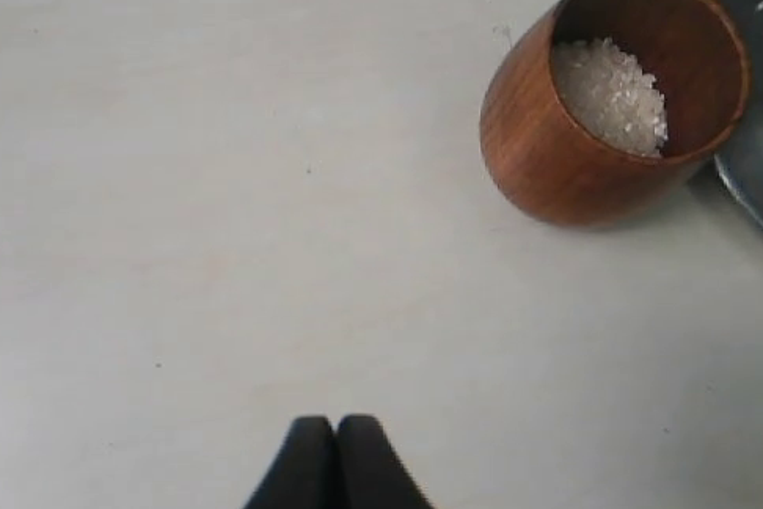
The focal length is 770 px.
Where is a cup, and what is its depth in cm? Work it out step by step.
Location: (556, 172)
Endpoints: (535, 23), (688, 176)
Span in the image = √((688 − 535)² + (176 − 23)²) = 216 px
True span ≈ 6.8 cm
Distance = focal length × true span ÷ span in the image = 770 × 6.8 ÷ 216 = 24.2 cm
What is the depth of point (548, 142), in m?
0.246
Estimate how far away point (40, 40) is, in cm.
30.6
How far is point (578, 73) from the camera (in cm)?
28.2
